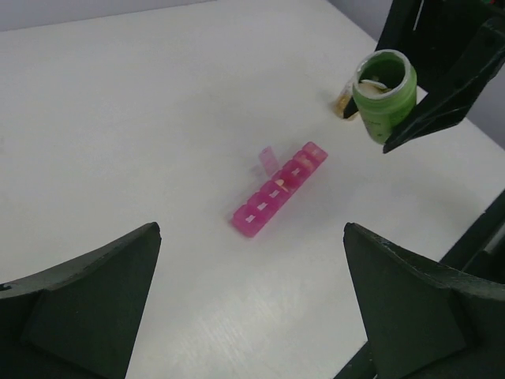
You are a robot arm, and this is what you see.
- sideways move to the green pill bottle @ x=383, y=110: Right by 10.6 centimeters.
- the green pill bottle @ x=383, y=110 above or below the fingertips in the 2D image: Above.
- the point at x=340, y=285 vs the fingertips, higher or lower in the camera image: Lower.
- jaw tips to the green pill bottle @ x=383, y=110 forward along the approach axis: 13.1 centimeters.
